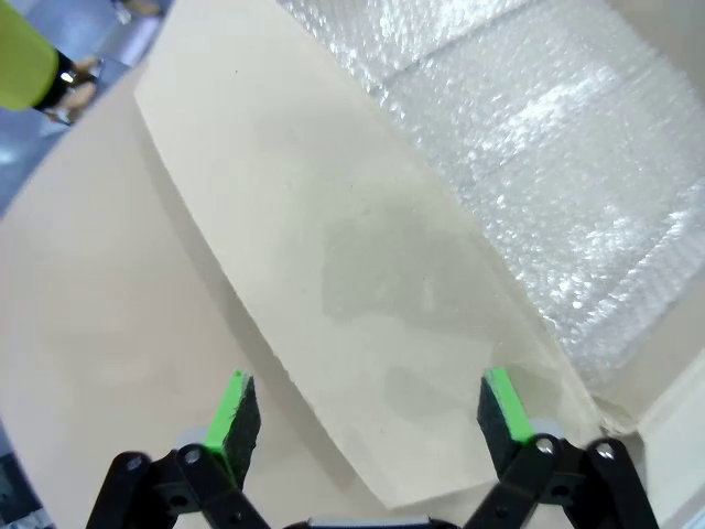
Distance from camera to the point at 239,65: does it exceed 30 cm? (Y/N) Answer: N
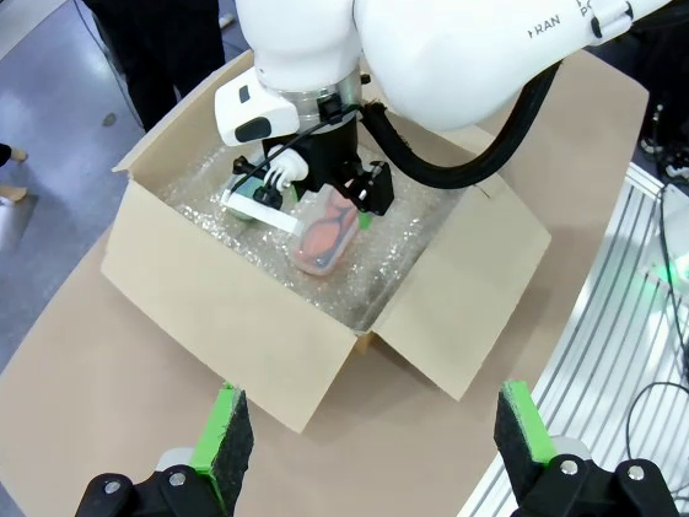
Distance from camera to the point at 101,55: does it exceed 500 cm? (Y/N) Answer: N
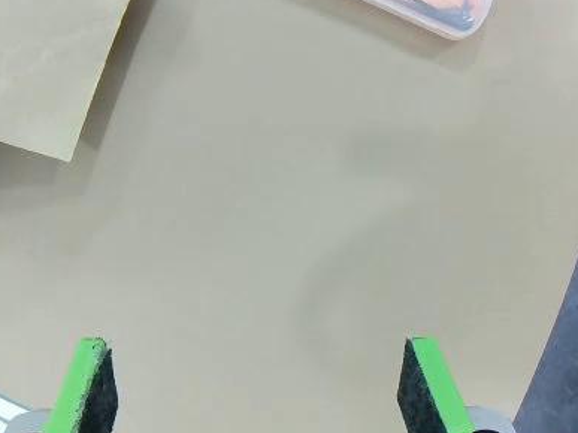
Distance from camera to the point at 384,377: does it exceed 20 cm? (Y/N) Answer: Y
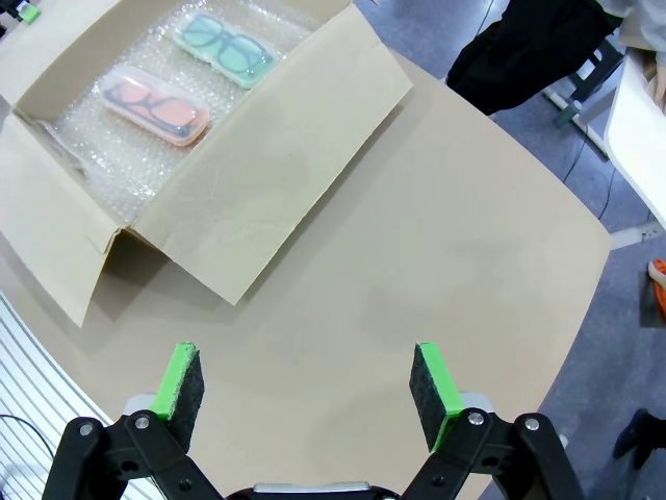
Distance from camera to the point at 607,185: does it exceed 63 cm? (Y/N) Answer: Y
